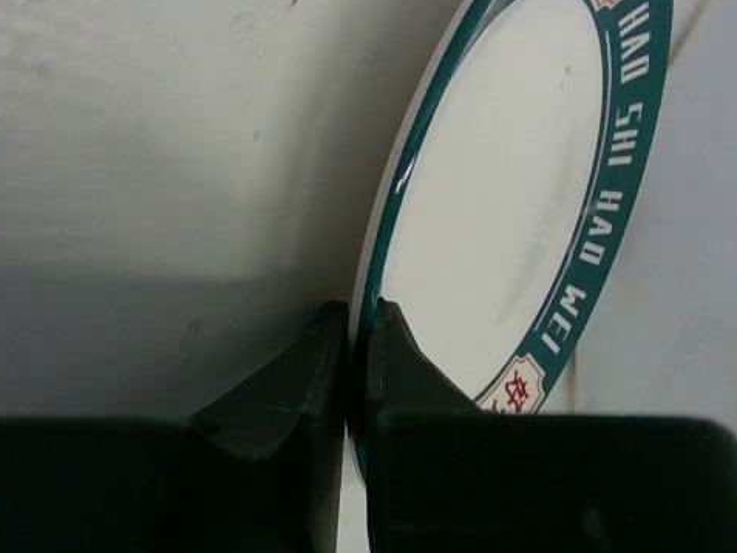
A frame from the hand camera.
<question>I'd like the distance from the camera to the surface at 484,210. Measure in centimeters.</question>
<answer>approx. 18.2 centimeters</answer>
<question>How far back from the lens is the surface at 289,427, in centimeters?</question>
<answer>approx. 7.4 centimeters</answer>
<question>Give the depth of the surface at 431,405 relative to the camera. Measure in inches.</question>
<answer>approx. 3.3 inches</answer>
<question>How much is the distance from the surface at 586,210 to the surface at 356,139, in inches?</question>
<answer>approx. 6.4 inches</answer>
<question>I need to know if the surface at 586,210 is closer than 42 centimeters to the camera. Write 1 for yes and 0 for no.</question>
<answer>1</answer>
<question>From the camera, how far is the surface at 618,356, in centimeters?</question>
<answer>approx. 34.6 centimeters</answer>
